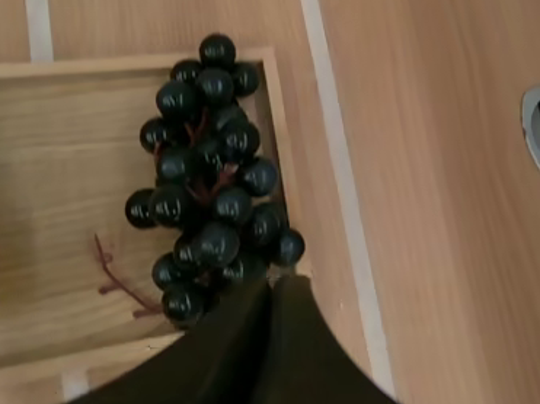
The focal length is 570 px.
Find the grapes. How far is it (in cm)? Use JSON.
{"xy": [208, 183], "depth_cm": 28.3}
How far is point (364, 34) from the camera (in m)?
0.379
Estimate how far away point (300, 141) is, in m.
0.351
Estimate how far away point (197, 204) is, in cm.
26.9
